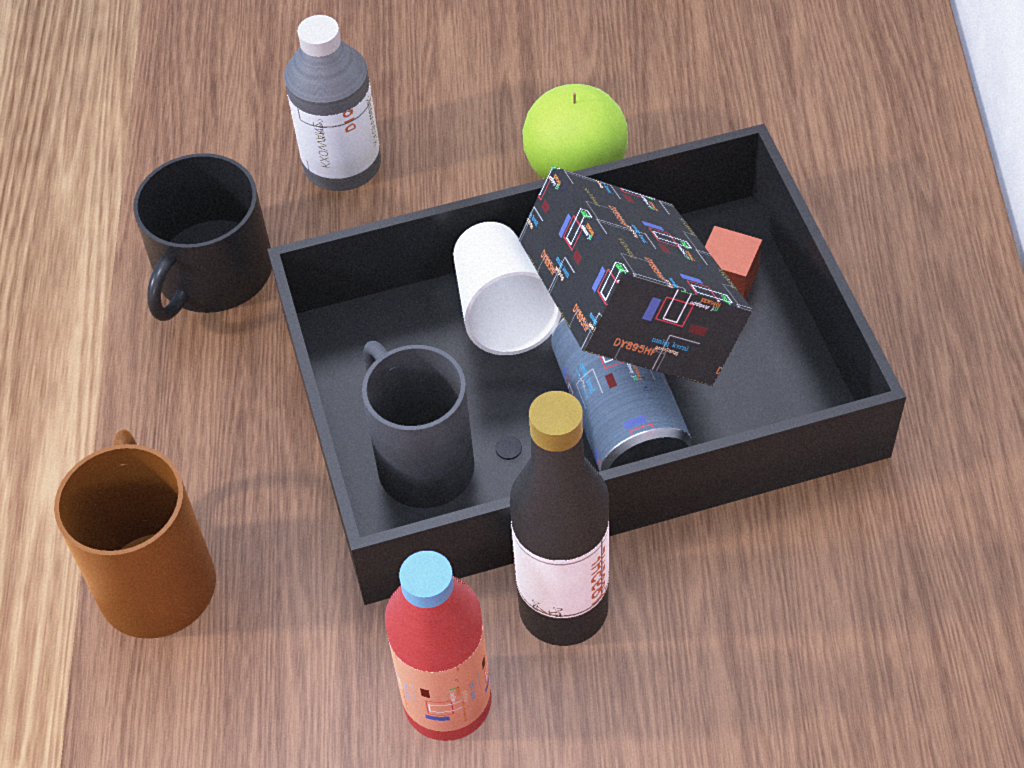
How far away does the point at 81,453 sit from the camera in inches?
90.83

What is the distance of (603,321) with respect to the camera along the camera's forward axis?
112.0cm

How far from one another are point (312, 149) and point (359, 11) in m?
0.20

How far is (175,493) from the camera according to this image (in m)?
1.16

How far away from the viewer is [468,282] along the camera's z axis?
48.51 inches

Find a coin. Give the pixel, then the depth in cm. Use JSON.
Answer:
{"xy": [508, 448], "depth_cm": 124.2}

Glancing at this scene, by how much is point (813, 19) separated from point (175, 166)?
55.0cm

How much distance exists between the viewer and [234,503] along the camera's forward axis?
1.23 meters

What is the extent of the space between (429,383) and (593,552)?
0.20 m

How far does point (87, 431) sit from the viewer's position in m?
2.33

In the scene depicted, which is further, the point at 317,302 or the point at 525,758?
the point at 317,302

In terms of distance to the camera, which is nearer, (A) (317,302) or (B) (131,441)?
(B) (131,441)

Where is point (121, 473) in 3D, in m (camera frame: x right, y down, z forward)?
(-0.255, 0.058, 1.149)

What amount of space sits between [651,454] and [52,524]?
4.157ft

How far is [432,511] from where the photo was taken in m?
1.22

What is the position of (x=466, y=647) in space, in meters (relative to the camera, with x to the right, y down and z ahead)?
(-0.027, 0.155, 1.033)

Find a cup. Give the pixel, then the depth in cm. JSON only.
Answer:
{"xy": [507, 301], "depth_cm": 128.7}

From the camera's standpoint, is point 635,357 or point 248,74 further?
point 248,74

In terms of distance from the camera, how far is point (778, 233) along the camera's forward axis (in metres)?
1.33
